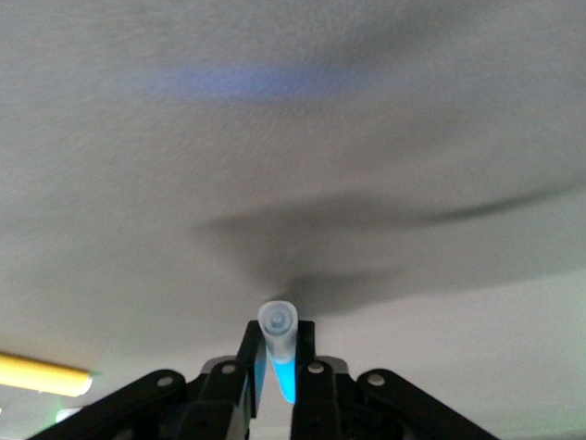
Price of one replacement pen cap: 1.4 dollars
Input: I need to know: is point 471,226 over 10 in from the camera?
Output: Nope
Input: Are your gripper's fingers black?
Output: Yes, they are black.
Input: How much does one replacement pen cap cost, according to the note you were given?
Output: One replacement pen cap costs 1.4 dollars.
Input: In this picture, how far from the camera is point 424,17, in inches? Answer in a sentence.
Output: In this image, the depth of point 424,17 is roughly 2.6 in.
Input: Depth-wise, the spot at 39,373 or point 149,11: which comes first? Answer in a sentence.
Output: For the spot at 39,373 versus point 149,11, closer to the camera is point 149,11.
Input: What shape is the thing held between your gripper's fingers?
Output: It is a slim cylinder with a rounded end.
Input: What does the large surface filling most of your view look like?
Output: It is a plain, pale grey surface with soft shadows across it.
